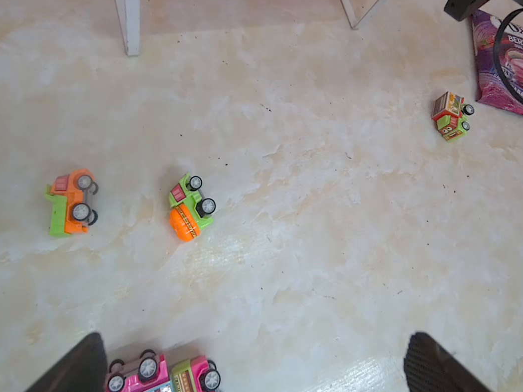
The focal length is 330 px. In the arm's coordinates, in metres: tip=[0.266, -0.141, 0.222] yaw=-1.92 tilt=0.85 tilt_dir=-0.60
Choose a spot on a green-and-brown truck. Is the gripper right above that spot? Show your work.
Green-and-brown truck: pixel (451, 115)
Going straight down, the gripper lands at: (185, 309)
Offset right in the picture ≈ 0.311 m
Offset up in the picture ≈ 0.204 m
Picture right, in the arm's axes = (cos(yaw), sin(yaw)) = (cos(-1.92), sin(-1.92)) = (-0.342, -0.940)
Picture up, in the arm's axes = (-sin(yaw), cos(yaw)) = (0.940, -0.342)
Move = offset right · picture right + offset up · picture up = 0.311 · (-0.342, -0.940) + 0.204 · (0.940, -0.342) = (0.085, -0.362) m
Target = tip + move = (0.266, -0.141) + (0.085, -0.362) = (0.351, -0.503) m
Distance to move = √(0.085² + (-0.362)²) = 0.372 m
Lined up (within 0.02 m)? 0.372 ≥ 0.02, so no
